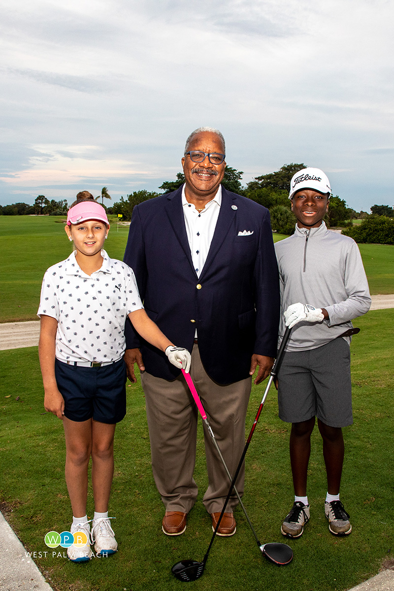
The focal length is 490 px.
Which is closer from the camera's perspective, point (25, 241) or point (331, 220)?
point (25, 241)

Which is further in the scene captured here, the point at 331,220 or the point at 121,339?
the point at 331,220

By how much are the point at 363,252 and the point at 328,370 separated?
3113 cm

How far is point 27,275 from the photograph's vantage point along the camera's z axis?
19.1 m

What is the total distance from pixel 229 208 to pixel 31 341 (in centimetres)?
742

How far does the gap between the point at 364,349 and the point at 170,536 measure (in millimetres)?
6137

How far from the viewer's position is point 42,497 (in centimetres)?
321

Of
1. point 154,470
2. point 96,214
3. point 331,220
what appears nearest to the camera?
point 96,214

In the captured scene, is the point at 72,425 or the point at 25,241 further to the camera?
the point at 25,241

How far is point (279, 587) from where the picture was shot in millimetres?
2506

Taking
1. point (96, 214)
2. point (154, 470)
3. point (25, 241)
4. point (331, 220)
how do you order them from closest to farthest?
1. point (96, 214)
2. point (154, 470)
3. point (25, 241)
4. point (331, 220)

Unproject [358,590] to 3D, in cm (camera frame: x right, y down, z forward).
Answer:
(82, 149, 248)

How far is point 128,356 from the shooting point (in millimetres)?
3088

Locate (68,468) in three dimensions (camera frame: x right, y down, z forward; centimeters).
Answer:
(-73, 98, 277)

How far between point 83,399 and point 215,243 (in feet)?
3.81

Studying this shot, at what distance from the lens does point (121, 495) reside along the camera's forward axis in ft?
10.9

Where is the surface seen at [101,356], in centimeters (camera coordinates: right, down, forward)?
(-52, 33, 266)

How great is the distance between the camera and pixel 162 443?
10.3 feet

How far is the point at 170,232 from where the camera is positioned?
2977mm

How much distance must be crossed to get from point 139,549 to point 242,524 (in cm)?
69

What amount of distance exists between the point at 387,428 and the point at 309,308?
2241mm

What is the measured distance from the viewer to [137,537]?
2.91m

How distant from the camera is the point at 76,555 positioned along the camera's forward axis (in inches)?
106
